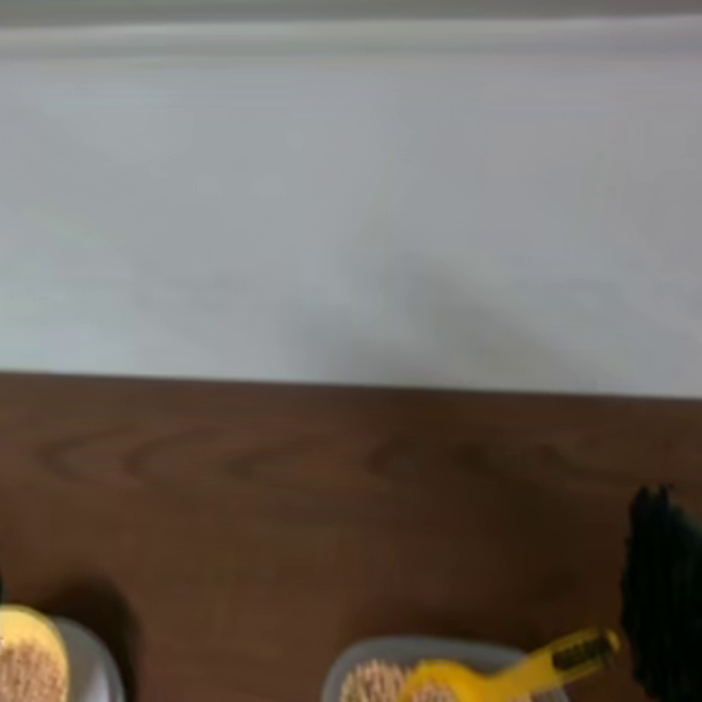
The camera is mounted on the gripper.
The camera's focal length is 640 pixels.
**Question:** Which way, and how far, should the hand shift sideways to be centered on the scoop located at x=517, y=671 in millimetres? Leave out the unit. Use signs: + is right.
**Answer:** 147

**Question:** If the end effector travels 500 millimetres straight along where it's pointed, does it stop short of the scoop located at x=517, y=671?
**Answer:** no

